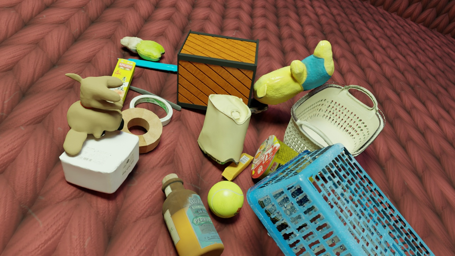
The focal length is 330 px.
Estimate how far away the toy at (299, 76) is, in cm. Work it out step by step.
Opposite edges: (255, 99), (332, 53)
Actual size ≈ 21.5 cm
Size in the image = √((332 − 255)² + (99 − 53)²) = 90 px
Distance from the camera = focal length × actual size ÷ size in the image = 330 × 21.5 ÷ 90 = 78.8 cm
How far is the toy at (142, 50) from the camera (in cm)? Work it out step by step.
Opposite edges: (120, 42), (164, 52)
Actual size ≈ 12.4 cm
Size in the image = √((164 − 120)² + (52 − 42)²) = 45 px
Distance from the camera = focal length × actual size ÷ size in the image = 330 × 12.4 ÷ 45 = 90.9 cm
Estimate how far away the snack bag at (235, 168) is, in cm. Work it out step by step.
Opposite edges: (225, 178), (250, 155)
Actual size ≈ 7.2 cm
Size in the image = √((250 − 225)² + (178 − 155)²) = 34 px
Distance from the camera = focal length × actual size ÷ size in the image = 330 × 7.2 ÷ 34 = 69.9 cm
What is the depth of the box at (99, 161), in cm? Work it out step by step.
Opposite edges: (59, 157), (138, 157)
Actual size ≈ 13.9 cm
Size in the image = 138 − 59 = 79 px
Distance from the camera = focal length × actual size ÷ size in the image = 330 × 13.9 ÷ 79 = 58.1 cm
